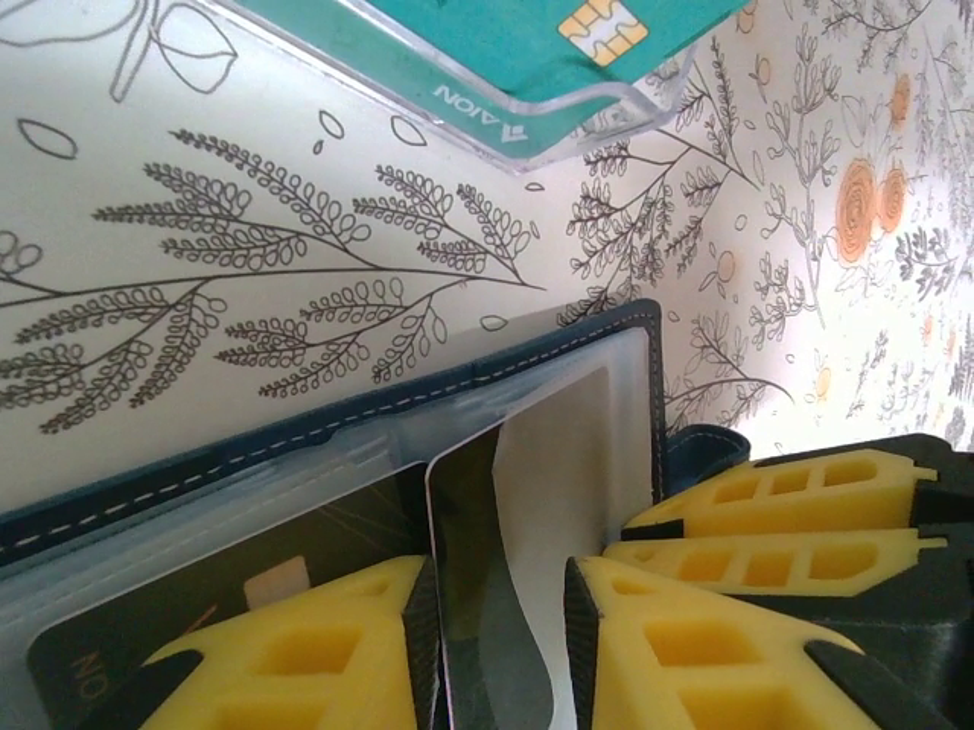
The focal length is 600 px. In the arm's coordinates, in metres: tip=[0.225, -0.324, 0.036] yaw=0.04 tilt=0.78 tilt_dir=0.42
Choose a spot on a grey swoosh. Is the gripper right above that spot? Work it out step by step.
Grey swoosh: pixel (525, 504)
Going straight down, the gripper lands at: (451, 553)
Error right in the image ≈ 0.020 m
Error up in the image ≈ 0.002 m
Image right, in the arm's axes = (cos(yaw), sin(yaw)) = (cos(0.04), sin(0.04)) = (0.999, 0.040)
Image up, in the arm's axes = (-sin(yaw), cos(yaw)) = (-0.040, 0.999)
Move = error right * image right + error up * image up = 0.020 * (0.999, 0.040) + 0.002 * (-0.040, 0.999) = (0.020, 0.003) m
Goal = tip + move = (0.225, -0.324) + (0.020, 0.003) = (0.245, -0.321) m
Length of the move = sqrt(0.020^2 + 0.003^2) = 0.02022 m
Lined up (within 0.02 m)? 0.02022 >= 0.02, so no
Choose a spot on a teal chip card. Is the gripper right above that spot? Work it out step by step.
Teal chip card: pixel (533, 63)
Going straight down, the gripper lands at: (451, 553)
Error right in the image ≈ 0.009 m
Error up in the image ≈ 0.079 m
Image right, in the arm's axes = (cos(yaw), sin(yaw)) = (cos(0.04), sin(0.04)) = (0.999, 0.040)
Image up, in the arm's axes = (-sin(yaw), cos(yaw)) = (-0.040, 0.999)
Move = error right * image right + error up * image up = 0.009 * (0.999, 0.040) + 0.079 * (-0.040, 0.999) = (0.006, 0.079) m
Goal = tip + move = (0.225, -0.324) + (0.006, 0.079) = (0.231, -0.245) m
Length of the move = sqrt(0.006^2 + 0.079^2) = 0.079 m
Lined up (within 0.02 m)? 0.079 >= 0.02, so no
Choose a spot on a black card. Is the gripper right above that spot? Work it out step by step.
Black card: pixel (230, 595)
Going straight down, the gripper lands at: (451, 553)
Error right in the image ≈ -0.037 m
Error up in the image ≈ 0.007 m (as if seen from straight overhead; perspective puts the point's pixel below the landing spot)
Image right, in the arm's axes = (cos(yaw), sin(yaw)) = (cos(0.04), sin(0.04)) = (0.999, 0.040)
Image up, in the arm's axes = (-sin(yaw), cos(yaw)) = (-0.040, 0.999)
Move = error right * image right + error up * image up = -0.037 * (0.999, 0.040) + 0.007 * (-0.040, 0.999) = (-0.037, 0.006) m
Goal = tip + move = (0.225, -0.324) + (-0.037, 0.006) = (0.188, -0.318) m
Length of the move = sqrt((-0.037)^2 + 0.006^2) = 0.037 m
Lined up (within 0.02 m)? 0.037 >= 0.02, so no
